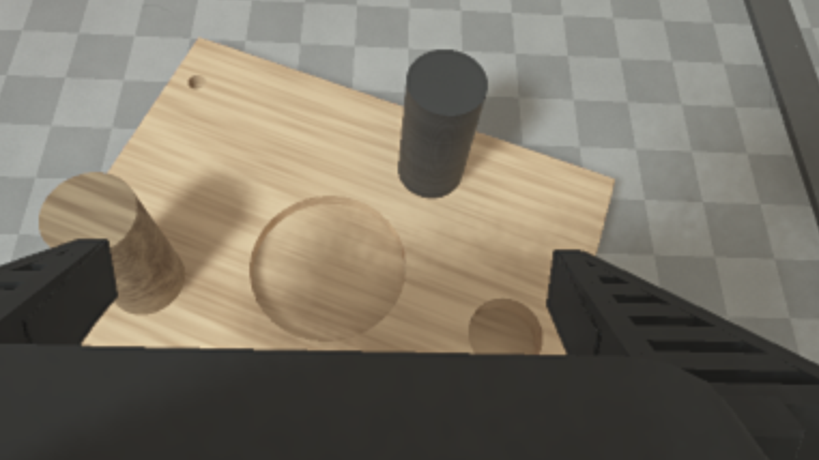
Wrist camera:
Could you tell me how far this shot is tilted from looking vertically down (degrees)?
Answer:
approximately 25°
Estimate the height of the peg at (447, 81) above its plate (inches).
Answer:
approximately 2 inches
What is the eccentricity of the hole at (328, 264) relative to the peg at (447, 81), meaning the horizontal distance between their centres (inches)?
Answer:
approximately 2 inches
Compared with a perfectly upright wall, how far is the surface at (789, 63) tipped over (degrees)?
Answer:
approximately 90°
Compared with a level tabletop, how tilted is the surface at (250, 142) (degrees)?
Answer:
approximately 0°
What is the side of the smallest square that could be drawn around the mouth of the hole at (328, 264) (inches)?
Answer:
approximately 2 inches
